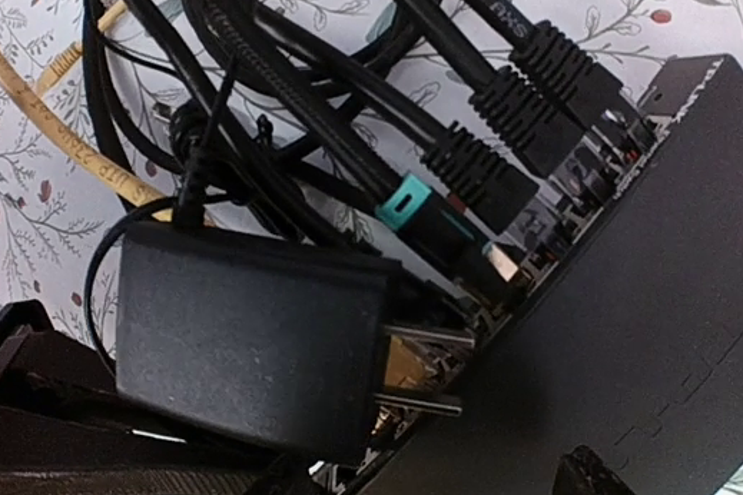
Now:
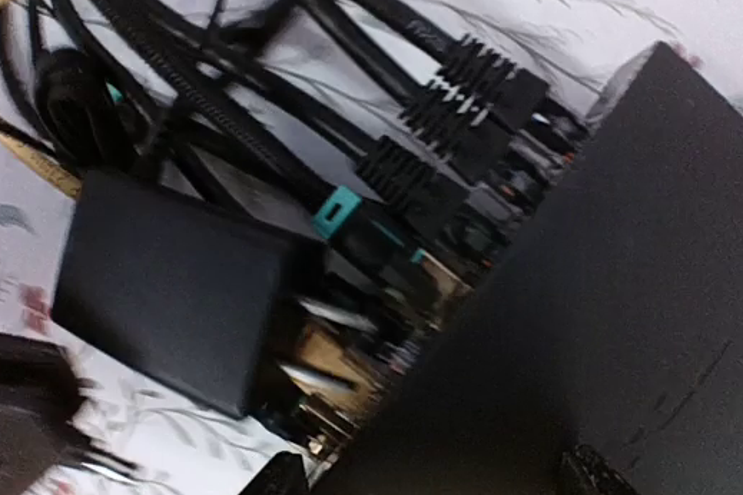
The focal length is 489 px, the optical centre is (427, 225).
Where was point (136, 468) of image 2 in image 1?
hidden
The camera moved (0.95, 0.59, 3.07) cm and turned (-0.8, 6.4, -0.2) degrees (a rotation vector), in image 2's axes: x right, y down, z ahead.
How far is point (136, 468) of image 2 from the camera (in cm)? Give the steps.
Match in image 1: hidden, so can't triangulate
Depth ≈ 13.4 cm
